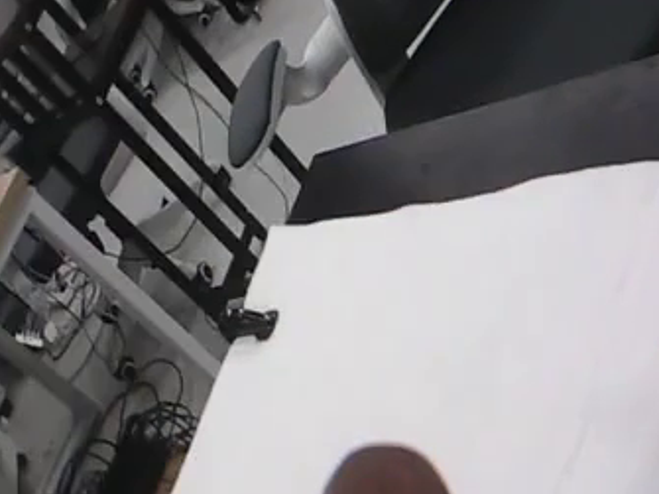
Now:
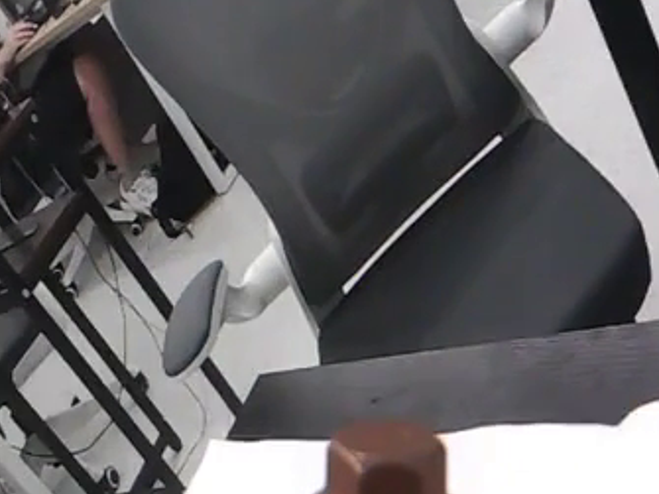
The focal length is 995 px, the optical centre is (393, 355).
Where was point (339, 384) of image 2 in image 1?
[391, 155]
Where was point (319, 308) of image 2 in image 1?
[384, 75]
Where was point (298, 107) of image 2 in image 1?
out of view
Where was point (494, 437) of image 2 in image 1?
[544, 189]
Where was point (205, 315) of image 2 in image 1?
[265, 102]
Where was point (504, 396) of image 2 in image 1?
[554, 144]
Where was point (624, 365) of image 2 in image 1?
out of view
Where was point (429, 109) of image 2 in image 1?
out of view
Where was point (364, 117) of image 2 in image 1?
out of view
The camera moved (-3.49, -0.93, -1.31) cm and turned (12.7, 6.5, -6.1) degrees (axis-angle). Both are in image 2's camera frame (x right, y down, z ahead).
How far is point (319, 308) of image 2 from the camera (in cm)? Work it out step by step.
Same point in image 1: (384, 75)
Lens distortion: small
Without the rotation = (384, 75) rotated by (-12.7, -6.5, 6.1) degrees = (290, 296)
Shift in x = 290 - 319 = -29 px
Pixels from centre = 290 - 393 = -103 px
Depth = (focal length · move right - pixels from centre · move ahead) / shift = (995 · (-3.49) - (-103) · (-1.31)) / (-29) = (-3472.55 - 134.93) / (-29) = -3607.48 / (-29) = 124.4 cm
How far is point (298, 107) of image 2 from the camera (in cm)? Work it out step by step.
Same point in image 1: out of view, so can't triangulate
Depth ≈ 112.1 cm
